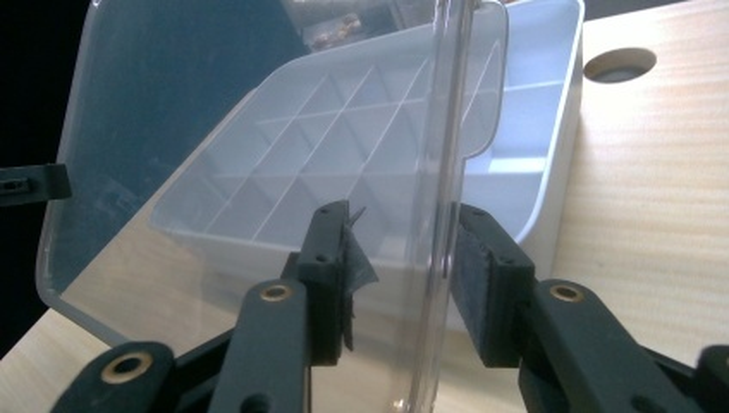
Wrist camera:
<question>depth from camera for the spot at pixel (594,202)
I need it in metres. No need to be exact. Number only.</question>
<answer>0.24</answer>
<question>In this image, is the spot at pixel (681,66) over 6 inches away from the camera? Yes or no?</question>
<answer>yes</answer>
